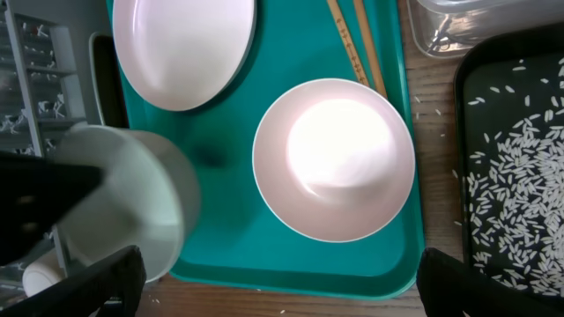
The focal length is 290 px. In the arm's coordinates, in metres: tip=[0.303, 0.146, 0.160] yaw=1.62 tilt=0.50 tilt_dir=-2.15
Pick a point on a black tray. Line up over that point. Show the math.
Black tray: at (535, 45)
Spot straight below the gripper: (357, 175)
Gap right in the picture: about 0.107 m
Gap up in the picture: about 0.094 m
Picture right, in the arm's axes = (cos(yaw), sin(yaw)) = (cos(1.62), sin(1.62)) = (-0.049, 0.999)
Picture up, in the arm's axes = (-sin(yaw), cos(yaw)) = (-0.999, -0.049)
Move = gap right * picture right + gap up * picture up = 0.107 * (-0.049, 0.999) + 0.094 * (-0.999, -0.049) = (-0.099, 0.102) m
Target = tip + move = (0.303, 0.146) + (-0.099, 0.102) = (0.204, 0.248) m
Distance to move = sqrt((-0.099)^2 + 0.102^2) = 0.142 m
Already lined up (within 0.02 m)? 0.142 >= 0.02, so no
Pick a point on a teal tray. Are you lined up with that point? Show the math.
Teal tray: at (243, 252)
Spot straight below the gripper: (357, 175)
Gap right in the picture: about -0.116 m
Gap up in the picture: about -0.096 m
Picture right, in the arm's axes = (cos(yaw), sin(yaw)) = (cos(1.62), sin(1.62)) = (-0.049, 0.999)
Picture up, in the arm's axes = (-sin(yaw), cos(yaw)) = (-0.999, -0.049)
Move = gap right * picture right + gap up * picture up = -0.116 * (-0.049, 0.999) + (-0.096) * (-0.999, -0.049) = (0.102, -0.111) m
Target = tip + move = (0.303, 0.146) + (0.102, -0.111) = (0.405, 0.035) m
Distance to move = sqrt(0.102^2 + (-0.111)^2) = 0.151 m
Lined up (within 0.02 m)? 0.151 >= 0.02, so no
